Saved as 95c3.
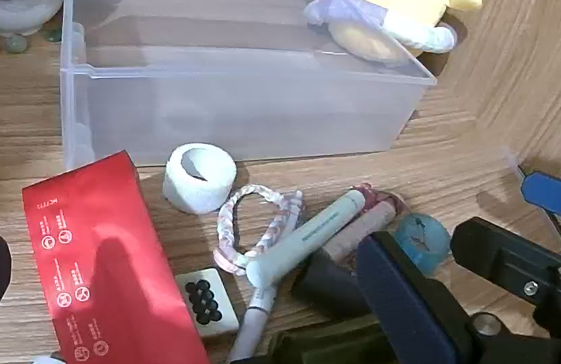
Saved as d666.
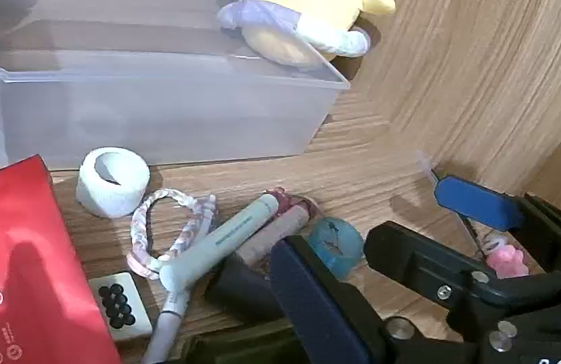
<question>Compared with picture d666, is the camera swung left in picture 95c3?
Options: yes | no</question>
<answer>yes</answer>
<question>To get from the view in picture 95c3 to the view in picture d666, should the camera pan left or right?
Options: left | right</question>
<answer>right</answer>
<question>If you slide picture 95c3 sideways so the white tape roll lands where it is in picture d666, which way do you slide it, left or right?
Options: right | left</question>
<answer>left</answer>
